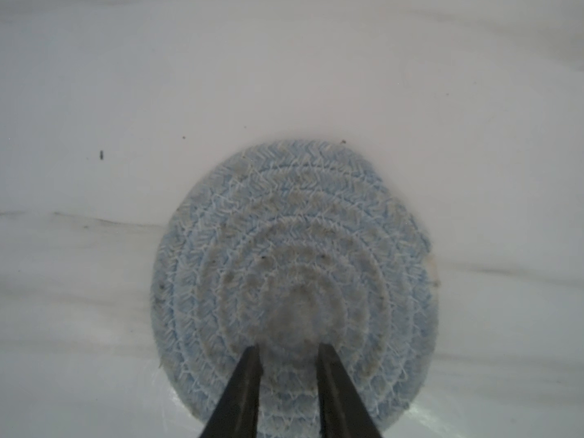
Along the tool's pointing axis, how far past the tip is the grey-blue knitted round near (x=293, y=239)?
0.022 meters ahead.
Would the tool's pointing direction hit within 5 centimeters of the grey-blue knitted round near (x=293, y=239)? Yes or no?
Yes.
